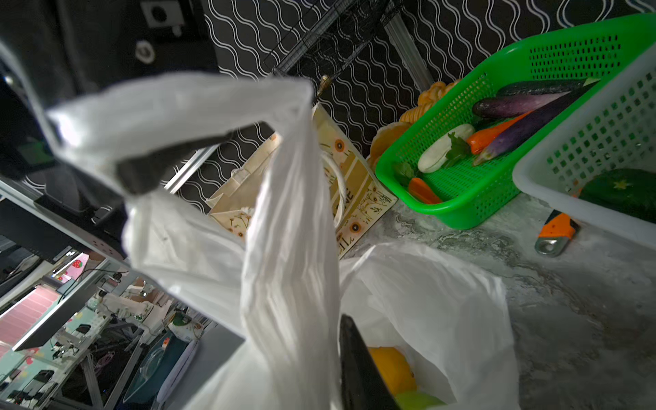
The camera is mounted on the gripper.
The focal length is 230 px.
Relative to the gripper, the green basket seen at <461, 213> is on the right.
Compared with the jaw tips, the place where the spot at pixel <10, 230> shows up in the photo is higher.
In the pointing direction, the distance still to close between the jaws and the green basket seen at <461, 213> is 236 millimetres.
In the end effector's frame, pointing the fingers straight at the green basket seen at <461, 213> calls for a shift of 224 millimetres to the right and 86 millimetres down.
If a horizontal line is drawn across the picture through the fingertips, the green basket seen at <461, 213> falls above it.
